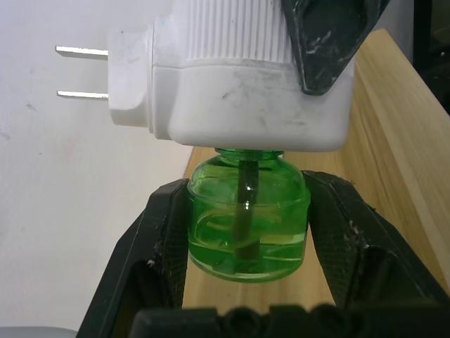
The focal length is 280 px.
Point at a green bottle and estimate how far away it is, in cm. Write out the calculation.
Location: (250, 197)
Edge pixels: (193, 215), (306, 215)
Apparent size = 306 - 193 = 113 px
Physical size ≈ 3.7 cm
Depth = focal length × physical size / apparent size = 280 × 3.7 / 113 = 9.2 cm
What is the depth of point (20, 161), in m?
0.26
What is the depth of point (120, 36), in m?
0.07
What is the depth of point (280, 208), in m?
0.08
